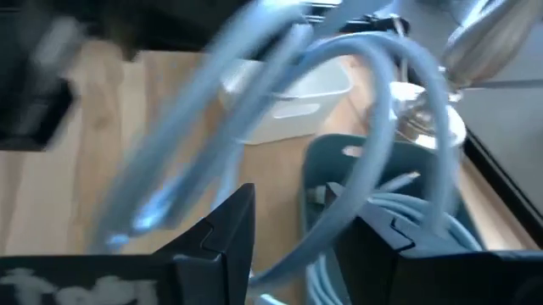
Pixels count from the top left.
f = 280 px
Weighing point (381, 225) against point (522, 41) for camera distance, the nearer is point (381, 225).
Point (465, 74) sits 29.7 centimeters from the camera.
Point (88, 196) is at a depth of 26.0 centimeters.
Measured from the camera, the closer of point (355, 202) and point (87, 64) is point (355, 202).
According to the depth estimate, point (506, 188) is 35.0 centimeters from the camera.
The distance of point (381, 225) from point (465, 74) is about 30.7 centimeters.
